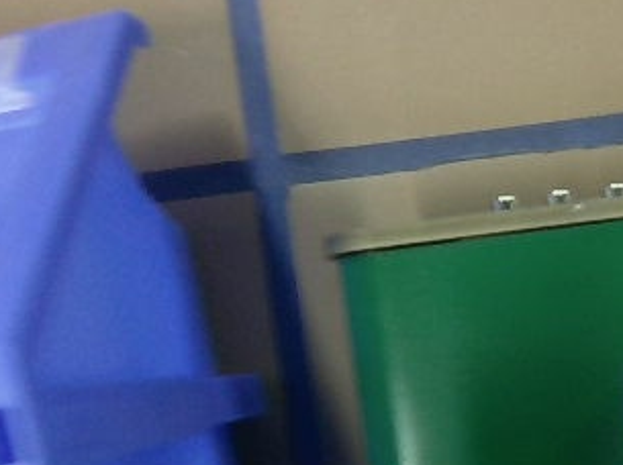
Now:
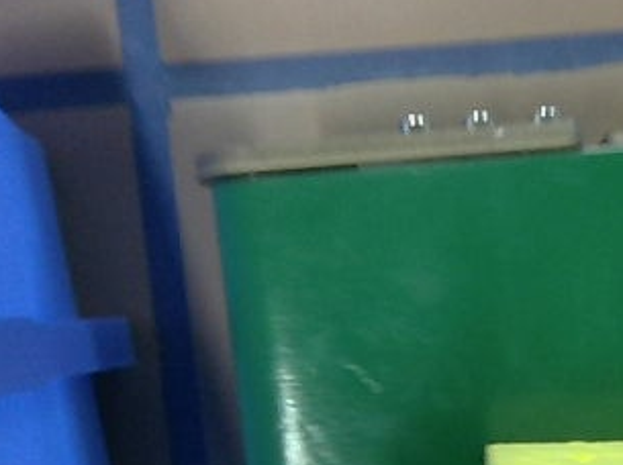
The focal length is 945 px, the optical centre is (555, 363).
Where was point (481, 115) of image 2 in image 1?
[561, 193]
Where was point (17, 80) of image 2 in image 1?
[160, 175]
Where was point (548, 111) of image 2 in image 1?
[618, 187]
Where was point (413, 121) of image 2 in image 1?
[504, 201]
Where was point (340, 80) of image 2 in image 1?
[433, 162]
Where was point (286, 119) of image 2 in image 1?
[388, 197]
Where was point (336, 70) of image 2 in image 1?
[429, 153]
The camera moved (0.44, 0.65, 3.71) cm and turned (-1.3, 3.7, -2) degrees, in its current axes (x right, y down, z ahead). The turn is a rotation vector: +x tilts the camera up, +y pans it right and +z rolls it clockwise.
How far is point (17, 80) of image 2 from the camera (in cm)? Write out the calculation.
In image 1: (160, 175)
Lens distortion: small
With the camera's turn undone = (160, 175) rotated by (1.3, -3.7, 2) degrees = (92, 131)
Parallax in x = 92 − 17 = 75 px
Pixels from centre = 92 − 555 = -463 px
Depth = (focal length × move right − pixels from centre × move ahead) / parallax = (945 × 0.44 − (-463) × 3.71) / 75 = (415.8 − (-1717.73)) / 75 = 2133.53 / 75 = 28.4 cm
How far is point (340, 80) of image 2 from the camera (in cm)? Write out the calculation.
In image 1: (433, 162)
Lens distortion: small
With the camera's turn undone = (433, 162) rotated by (1.3, -3.7, 2) degrees = (377, 132)
Parallax in y = 132 − 80 = 52 px
Pixels from centre = 132 − 363 = -231 px
Depth = (focal length × move down − pixels from centre × move ahead) / parallax = (945 × 0.65 − (-231) × 3.71) / 52 = (614.25 − (-857.01)) / 52 = 1471.26 / 52 = 28.3 cm
